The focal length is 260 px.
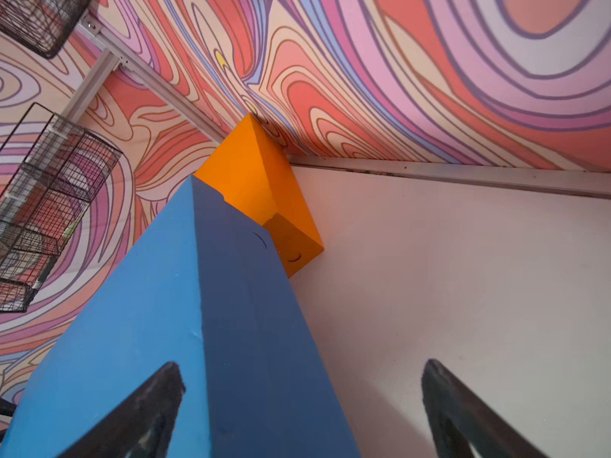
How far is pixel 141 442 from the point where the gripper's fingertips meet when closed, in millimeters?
52

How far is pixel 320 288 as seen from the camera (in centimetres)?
39.3

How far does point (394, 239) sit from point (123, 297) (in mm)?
313

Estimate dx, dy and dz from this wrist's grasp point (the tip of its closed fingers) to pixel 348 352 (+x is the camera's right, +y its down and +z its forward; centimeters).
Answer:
(5.3, 9.3, 22.6)

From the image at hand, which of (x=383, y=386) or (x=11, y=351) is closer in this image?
(x=383, y=386)

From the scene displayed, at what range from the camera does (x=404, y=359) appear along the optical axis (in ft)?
0.917

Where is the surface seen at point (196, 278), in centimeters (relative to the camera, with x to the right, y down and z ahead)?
(-6.9, 2.9, 16.2)

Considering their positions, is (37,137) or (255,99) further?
(37,137)

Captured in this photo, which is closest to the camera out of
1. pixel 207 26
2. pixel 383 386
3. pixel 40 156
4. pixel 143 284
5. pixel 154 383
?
pixel 154 383

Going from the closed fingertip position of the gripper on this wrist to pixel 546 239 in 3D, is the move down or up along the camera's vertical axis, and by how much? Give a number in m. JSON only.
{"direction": "up", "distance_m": 0.041}

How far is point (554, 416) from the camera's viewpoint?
19.8cm

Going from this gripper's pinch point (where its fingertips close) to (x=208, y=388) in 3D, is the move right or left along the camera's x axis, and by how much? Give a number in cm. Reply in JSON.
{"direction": "left", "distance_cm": 4.3}

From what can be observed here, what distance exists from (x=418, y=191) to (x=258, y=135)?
1.040 feet

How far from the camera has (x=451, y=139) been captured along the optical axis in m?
0.327

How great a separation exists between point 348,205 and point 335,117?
13.6 cm

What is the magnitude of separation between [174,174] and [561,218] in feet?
2.692

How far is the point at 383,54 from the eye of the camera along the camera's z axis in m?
0.284

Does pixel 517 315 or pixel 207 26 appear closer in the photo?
pixel 517 315

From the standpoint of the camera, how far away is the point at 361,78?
32.8 centimetres

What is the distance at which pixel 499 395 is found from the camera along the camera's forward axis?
0.728 feet

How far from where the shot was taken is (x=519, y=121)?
0.262 metres

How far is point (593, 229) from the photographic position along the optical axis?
232mm

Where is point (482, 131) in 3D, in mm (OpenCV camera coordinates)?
(203, -104, 295)

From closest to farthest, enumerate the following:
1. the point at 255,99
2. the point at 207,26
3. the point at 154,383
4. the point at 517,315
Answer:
the point at 154,383, the point at 517,315, the point at 207,26, the point at 255,99

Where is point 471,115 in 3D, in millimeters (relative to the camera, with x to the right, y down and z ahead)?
(185, -118, 286)

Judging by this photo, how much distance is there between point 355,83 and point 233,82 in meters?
0.280

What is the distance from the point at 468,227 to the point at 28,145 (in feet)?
2.823
